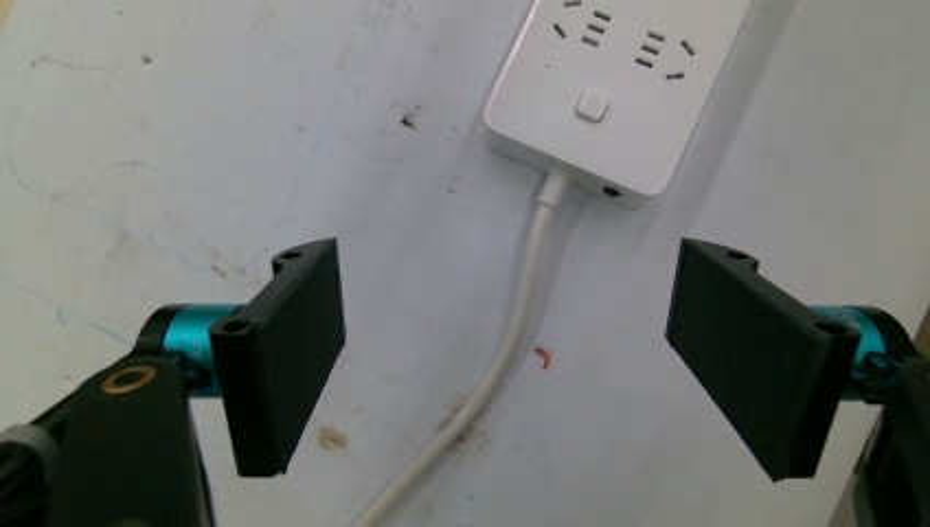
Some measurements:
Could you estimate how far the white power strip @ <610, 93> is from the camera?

approximately 0.207 metres

